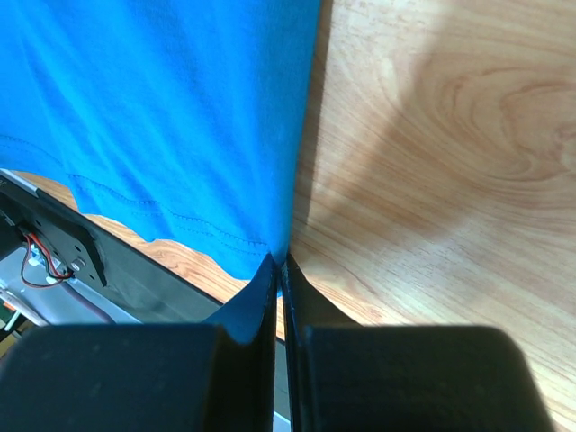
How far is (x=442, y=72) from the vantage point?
0.244ft

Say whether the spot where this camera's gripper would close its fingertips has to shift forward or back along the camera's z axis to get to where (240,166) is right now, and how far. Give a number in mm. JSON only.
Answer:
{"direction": "back", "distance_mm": 27}

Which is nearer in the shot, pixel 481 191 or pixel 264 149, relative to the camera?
pixel 481 191

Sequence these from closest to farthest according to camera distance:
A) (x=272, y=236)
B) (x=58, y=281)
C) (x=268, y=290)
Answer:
(x=268, y=290) → (x=272, y=236) → (x=58, y=281)

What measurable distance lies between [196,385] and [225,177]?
0.105 meters

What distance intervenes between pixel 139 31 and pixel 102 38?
0.065 ft

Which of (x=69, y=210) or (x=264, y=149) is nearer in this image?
(x=264, y=149)

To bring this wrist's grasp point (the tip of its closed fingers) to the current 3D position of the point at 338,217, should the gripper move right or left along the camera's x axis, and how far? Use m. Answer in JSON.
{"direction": "right", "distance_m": 0.019}

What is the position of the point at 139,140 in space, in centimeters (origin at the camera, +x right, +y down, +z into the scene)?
(-5.9, -3.0, 14.1)

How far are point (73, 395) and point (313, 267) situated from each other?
11.8 centimetres

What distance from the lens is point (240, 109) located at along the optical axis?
0.104m

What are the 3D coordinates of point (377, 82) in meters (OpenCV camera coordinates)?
(0.022, -0.032, 0.083)

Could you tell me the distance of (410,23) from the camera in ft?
0.235

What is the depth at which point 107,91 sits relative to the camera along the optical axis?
131 mm

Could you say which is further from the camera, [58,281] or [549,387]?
[58,281]

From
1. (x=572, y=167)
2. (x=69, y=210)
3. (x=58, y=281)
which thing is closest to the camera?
(x=572, y=167)

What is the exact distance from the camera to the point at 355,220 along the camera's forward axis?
0.377 feet

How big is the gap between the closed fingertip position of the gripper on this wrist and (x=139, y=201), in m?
0.078

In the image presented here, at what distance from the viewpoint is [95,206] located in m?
0.197

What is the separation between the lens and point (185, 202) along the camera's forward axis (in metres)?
0.155

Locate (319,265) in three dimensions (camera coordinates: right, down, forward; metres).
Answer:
(0.014, 0.020, 0.140)

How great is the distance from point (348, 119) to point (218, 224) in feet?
0.261

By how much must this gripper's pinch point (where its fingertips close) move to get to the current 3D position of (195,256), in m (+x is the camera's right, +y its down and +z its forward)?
(-0.047, 0.003, 0.042)

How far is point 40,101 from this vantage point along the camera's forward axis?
16.5 cm

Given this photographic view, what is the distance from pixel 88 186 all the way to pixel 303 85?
5.82 inches

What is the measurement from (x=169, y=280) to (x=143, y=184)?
0.285ft

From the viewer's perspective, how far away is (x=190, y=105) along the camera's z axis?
0.376 feet
